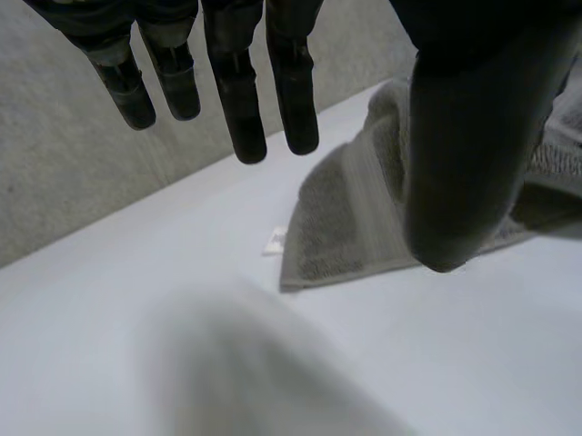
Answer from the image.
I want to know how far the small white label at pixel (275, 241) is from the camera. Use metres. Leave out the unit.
0.348
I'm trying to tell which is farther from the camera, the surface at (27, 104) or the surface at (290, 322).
surface at (27, 104)
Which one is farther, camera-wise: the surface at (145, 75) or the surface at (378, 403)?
surface at (145, 75)
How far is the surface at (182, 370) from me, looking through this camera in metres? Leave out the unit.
0.232
